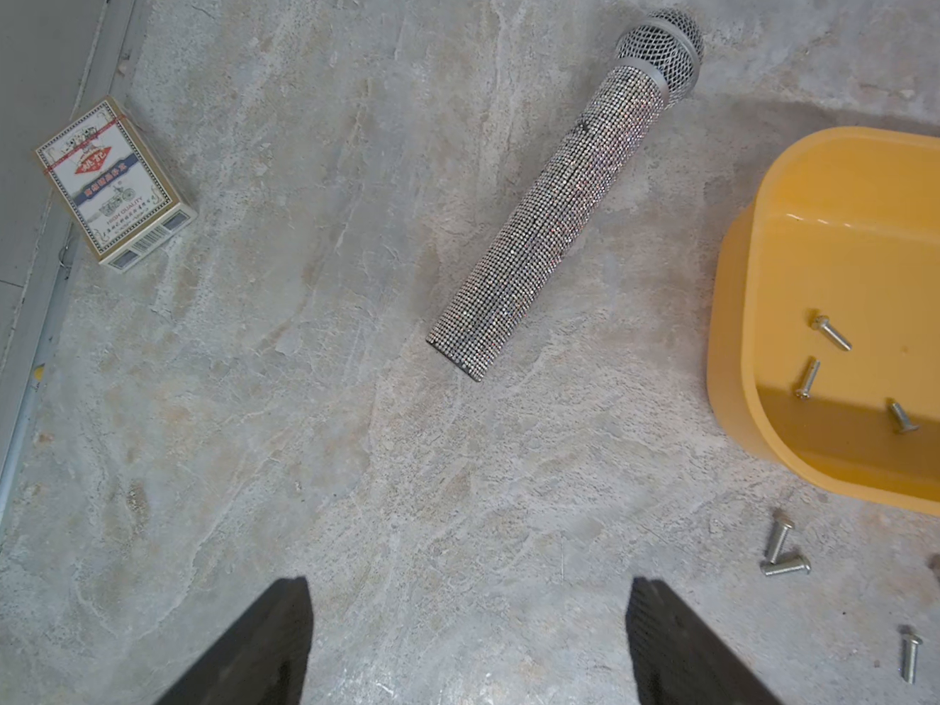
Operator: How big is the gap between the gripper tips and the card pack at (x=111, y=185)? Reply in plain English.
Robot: Straight-line range from the fingertips to the card pack at (x=111, y=185): 12.5 inches.
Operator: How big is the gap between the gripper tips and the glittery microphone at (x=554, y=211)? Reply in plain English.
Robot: Straight-line range from the fingertips to the glittery microphone at (x=554, y=211): 7.7 inches.
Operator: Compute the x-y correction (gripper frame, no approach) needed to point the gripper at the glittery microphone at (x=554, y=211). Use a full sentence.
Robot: The sideways and vertical offset from the gripper's axis to the glittery microphone at (x=554, y=211) is 1.7 inches right and 0.9 inches up.
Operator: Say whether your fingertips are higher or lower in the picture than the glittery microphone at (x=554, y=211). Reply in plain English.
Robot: The fingertips are lower in the picture.
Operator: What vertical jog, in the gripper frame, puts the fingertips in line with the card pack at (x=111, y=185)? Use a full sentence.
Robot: The up/down move of the end effector in its own frame that lines it up with the card pack at (x=111, y=185) is 1.1 inches up.
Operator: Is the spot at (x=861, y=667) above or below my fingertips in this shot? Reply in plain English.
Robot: In the shot, the spot at (x=861, y=667) is below the fingertips.
